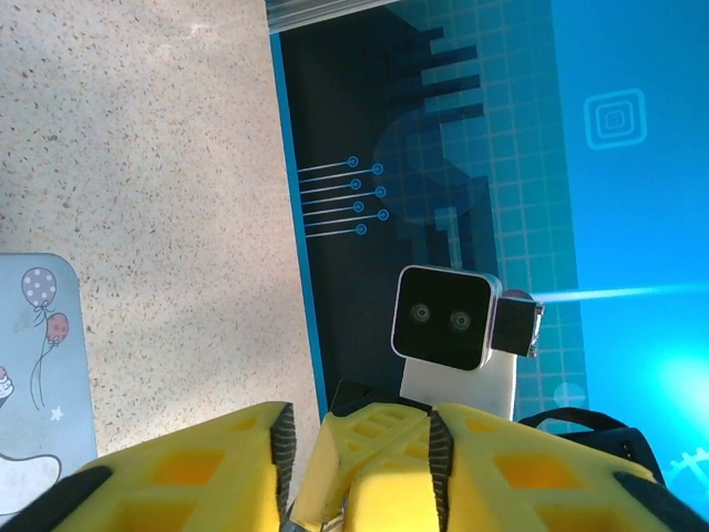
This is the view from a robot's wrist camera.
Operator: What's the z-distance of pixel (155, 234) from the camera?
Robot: 36.6 centimetres
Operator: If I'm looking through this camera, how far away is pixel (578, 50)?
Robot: 61.0 centimetres
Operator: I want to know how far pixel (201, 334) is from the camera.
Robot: 41.2 centimetres
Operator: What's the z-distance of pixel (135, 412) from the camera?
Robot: 32.3 centimetres
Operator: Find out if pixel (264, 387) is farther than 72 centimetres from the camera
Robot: no
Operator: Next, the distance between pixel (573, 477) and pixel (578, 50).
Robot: 70.6 centimetres
